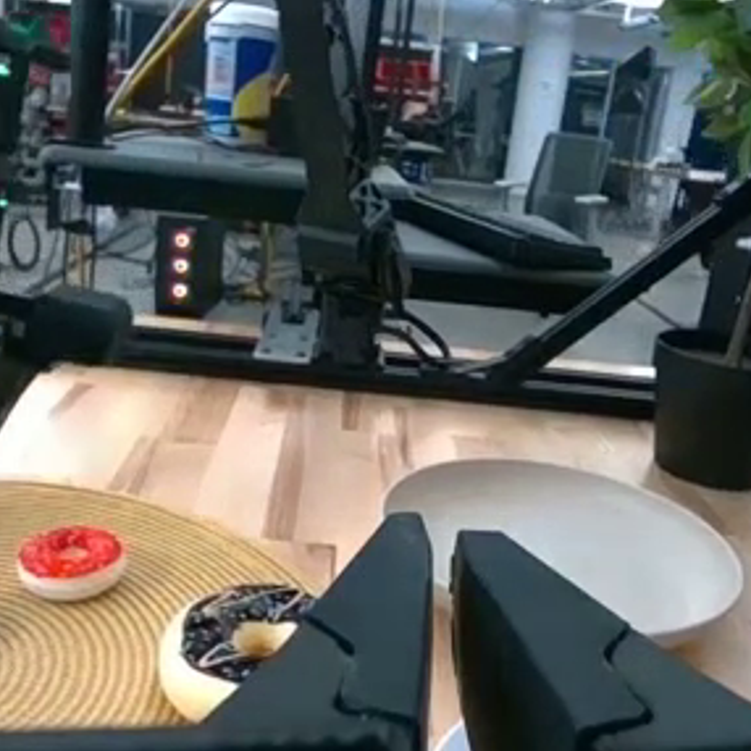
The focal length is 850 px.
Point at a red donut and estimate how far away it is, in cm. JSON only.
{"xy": [69, 565], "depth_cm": 43.0}
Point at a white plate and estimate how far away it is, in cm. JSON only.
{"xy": [613, 534], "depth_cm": 55.8}
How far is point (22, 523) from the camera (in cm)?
50.1
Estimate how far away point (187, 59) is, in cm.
195.4
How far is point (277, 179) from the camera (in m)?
1.224
